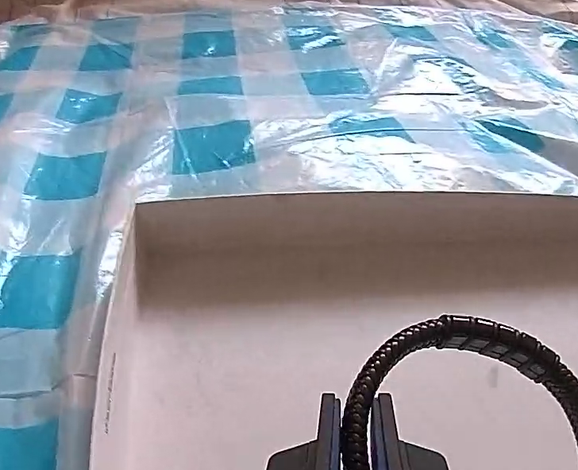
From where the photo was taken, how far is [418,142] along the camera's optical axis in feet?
1.13

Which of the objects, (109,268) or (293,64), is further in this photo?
(293,64)

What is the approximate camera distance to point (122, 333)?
0.20m

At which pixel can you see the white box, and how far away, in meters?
[224,324], 0.224 meters

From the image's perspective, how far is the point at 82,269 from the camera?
0.25 m

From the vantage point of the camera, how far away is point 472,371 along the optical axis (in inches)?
8.14

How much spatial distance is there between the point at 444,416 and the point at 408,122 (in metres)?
0.25

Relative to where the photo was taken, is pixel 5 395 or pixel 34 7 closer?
pixel 5 395

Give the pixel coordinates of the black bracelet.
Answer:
(510, 341)

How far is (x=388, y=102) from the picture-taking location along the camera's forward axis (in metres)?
0.41

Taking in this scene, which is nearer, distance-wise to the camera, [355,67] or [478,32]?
[355,67]

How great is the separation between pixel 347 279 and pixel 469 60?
13.55 inches

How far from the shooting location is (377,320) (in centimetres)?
22.6

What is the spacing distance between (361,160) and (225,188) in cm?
9.0

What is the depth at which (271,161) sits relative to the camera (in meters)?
0.32

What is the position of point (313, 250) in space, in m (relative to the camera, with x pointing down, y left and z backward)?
(0.008, -0.012, -0.253)

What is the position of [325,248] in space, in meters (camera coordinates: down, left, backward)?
(0.007, -0.019, -0.253)

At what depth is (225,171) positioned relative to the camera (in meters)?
0.32
